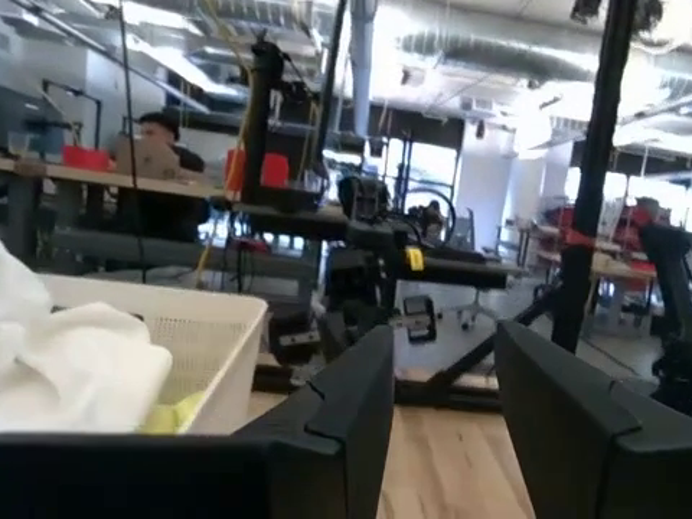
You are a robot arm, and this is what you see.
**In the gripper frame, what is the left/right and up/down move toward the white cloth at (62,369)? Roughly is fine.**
21 cm left and 9 cm down, then it's aligned.

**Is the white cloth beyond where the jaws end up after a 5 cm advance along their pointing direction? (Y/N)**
Y.

